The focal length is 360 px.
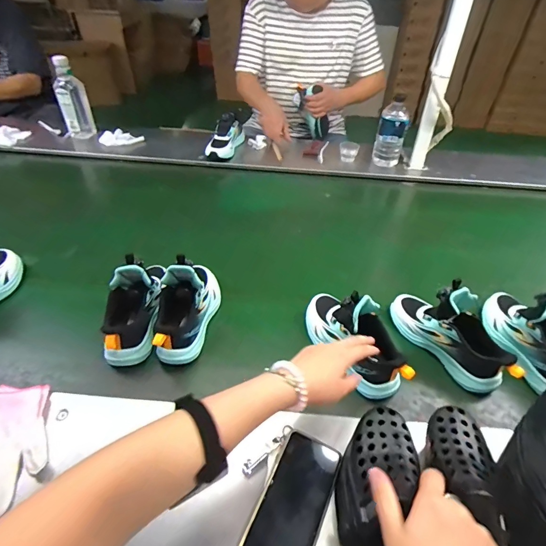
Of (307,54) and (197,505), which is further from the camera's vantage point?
(307,54)

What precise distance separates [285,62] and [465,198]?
32.23 inches

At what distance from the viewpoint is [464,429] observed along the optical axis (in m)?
0.430

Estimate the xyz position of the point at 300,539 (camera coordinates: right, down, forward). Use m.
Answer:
(0.032, 0.300, 0.425)

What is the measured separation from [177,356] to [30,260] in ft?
1.360

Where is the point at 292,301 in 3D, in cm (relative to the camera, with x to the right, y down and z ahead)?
(5.4, 7.3, 95.6)

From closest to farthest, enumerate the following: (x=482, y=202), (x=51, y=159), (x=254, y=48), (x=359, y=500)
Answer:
(x=359, y=500) < (x=482, y=202) < (x=51, y=159) < (x=254, y=48)

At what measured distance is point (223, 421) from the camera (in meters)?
0.364

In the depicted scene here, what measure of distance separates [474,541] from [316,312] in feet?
1.304

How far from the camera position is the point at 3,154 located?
1.064 m

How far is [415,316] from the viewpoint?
63.9 centimetres

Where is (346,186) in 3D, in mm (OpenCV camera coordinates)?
(221, -262, 1041)

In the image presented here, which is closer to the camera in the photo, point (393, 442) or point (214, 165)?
point (393, 442)

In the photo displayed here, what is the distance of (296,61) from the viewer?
1277mm

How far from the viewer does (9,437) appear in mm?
485

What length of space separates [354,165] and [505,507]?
969 millimetres

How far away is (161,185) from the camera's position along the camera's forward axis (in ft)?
3.773

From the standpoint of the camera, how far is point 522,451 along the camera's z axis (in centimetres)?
42.4

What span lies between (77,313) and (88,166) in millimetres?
627

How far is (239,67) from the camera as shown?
1.288 metres

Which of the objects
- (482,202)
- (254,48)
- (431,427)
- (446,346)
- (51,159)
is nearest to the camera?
(431,427)

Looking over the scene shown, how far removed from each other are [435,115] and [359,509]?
0.999m
